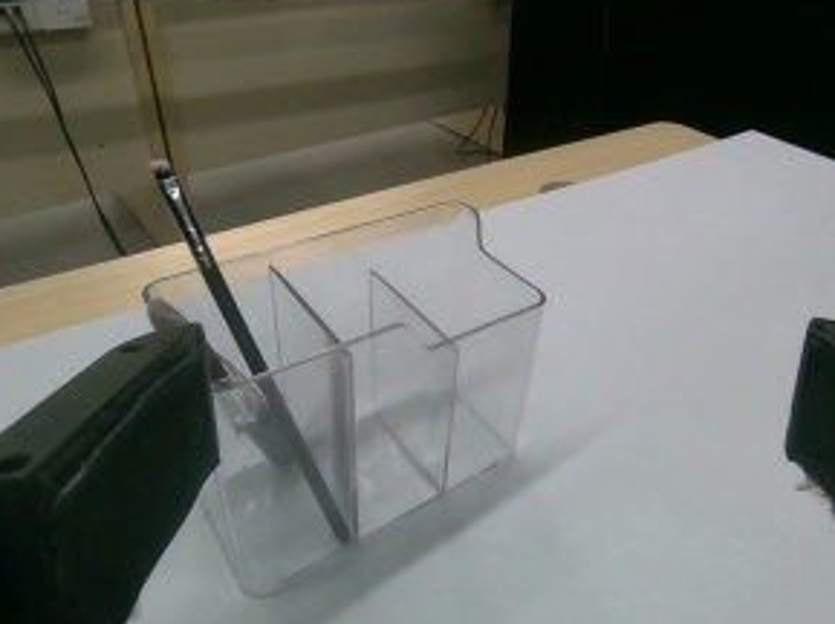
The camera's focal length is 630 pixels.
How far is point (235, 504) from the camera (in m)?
0.190
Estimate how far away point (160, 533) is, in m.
0.075
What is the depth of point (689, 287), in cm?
40.3
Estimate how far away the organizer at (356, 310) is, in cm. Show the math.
Real size ≈ 11.3 cm
Edges: (327, 234), (403, 516)
Size in pixels = √((403 − 327)² + (516 − 234)²) = 292 px
Distance from the camera = focal length × real size / size in pixels = 630 × 11.3 / 292 = 24.4 cm
